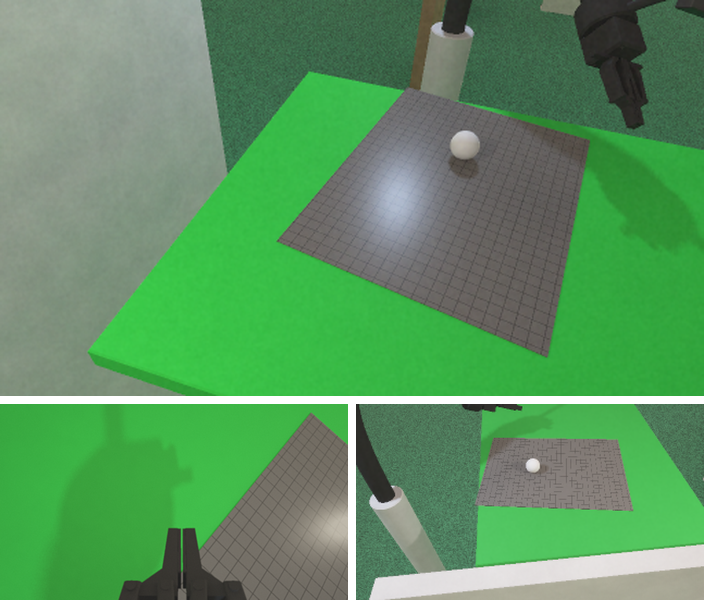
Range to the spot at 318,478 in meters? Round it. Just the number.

0.31

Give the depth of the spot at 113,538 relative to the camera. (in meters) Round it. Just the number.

0.22

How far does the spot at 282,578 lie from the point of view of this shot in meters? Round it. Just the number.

0.25

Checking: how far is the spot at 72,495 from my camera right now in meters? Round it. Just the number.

0.22

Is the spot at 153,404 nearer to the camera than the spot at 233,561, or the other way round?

spot at 233,561

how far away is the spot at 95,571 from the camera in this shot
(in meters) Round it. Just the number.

0.21

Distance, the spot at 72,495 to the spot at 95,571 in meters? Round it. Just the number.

0.07

